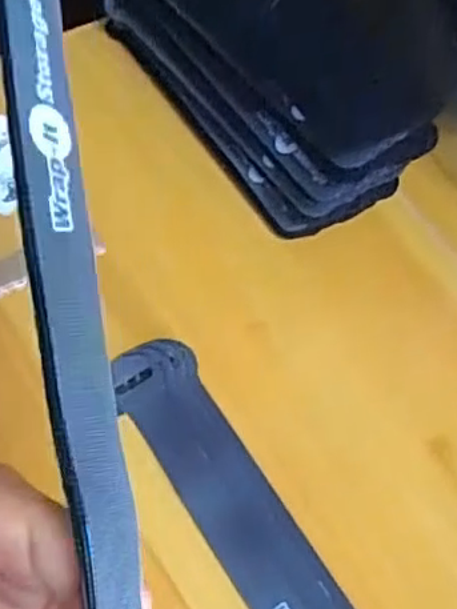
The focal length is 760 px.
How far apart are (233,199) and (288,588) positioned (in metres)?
0.224

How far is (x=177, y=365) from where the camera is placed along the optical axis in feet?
1.184

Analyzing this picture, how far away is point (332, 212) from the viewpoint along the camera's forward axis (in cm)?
40.0

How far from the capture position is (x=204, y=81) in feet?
1.441

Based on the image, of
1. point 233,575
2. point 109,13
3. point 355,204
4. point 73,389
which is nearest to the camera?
point 73,389

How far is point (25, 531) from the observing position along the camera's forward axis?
19.0 centimetres

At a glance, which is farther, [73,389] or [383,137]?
[383,137]

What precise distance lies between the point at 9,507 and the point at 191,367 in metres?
0.178

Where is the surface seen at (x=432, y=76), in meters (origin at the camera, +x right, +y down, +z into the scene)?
(0.091, -0.100, 0.359)

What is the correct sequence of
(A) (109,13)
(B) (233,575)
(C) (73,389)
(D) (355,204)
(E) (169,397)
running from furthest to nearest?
(A) (109,13) → (D) (355,204) → (E) (169,397) → (B) (233,575) → (C) (73,389)

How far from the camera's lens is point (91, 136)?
19.52 inches

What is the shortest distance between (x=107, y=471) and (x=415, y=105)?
24.8 centimetres

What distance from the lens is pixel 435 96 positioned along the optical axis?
35.7 cm

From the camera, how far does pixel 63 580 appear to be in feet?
0.620

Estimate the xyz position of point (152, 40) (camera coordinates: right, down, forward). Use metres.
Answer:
(-0.044, -0.150, 0.464)

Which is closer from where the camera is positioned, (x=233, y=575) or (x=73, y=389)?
(x=73, y=389)

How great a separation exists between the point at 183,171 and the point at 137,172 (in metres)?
0.032

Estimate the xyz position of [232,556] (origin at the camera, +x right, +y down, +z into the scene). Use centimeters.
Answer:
(0.2, 10.9, 31.4)

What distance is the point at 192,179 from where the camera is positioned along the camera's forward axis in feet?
1.503

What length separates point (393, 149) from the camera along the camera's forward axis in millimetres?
376

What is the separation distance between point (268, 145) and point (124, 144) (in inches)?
4.60

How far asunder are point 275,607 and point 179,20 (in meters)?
0.317
